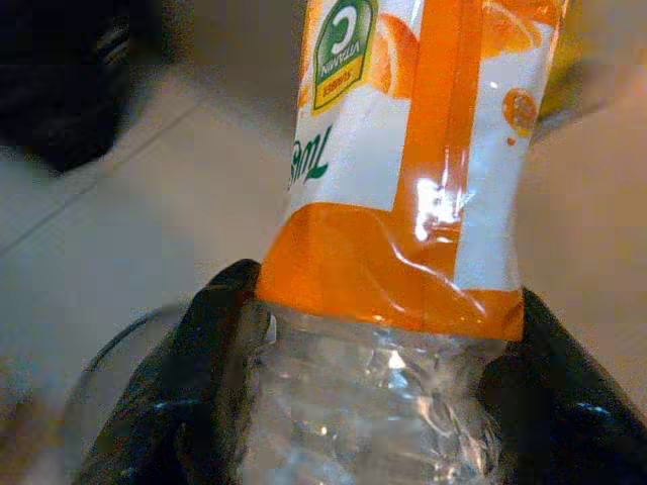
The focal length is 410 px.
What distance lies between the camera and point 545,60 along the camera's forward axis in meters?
0.075

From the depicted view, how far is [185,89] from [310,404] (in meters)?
1.002

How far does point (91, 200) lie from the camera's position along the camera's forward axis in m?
0.858

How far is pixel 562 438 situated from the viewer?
63mm

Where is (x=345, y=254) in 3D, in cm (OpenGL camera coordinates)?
(0.4, -0.2, -7.0)

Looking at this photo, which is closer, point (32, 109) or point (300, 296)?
point (300, 296)

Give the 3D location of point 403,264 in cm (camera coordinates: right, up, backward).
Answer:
(1.3, -0.4, -6.7)

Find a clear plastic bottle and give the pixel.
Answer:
(404, 152)

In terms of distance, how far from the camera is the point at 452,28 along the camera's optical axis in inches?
2.83

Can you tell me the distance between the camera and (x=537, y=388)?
66 mm

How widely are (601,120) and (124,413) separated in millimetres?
1203

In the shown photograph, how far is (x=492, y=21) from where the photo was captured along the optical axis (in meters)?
0.072

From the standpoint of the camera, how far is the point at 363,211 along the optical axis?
7.0 centimetres

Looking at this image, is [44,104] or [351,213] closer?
[351,213]

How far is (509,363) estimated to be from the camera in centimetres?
7.0

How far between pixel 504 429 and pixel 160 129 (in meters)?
0.975

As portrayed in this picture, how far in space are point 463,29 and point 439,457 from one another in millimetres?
77
